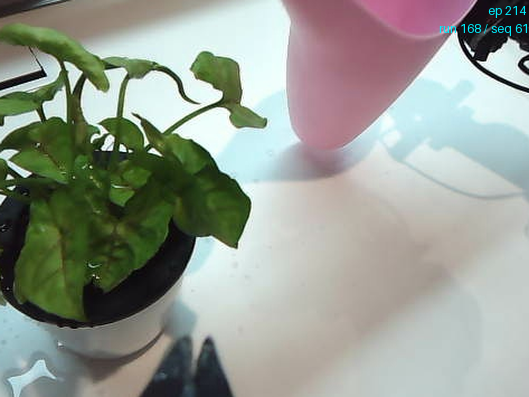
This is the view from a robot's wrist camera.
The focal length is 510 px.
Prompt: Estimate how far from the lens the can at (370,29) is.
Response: 0.370 m

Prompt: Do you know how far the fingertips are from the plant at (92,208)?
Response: 0.176 m

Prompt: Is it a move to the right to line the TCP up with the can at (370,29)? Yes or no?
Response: yes

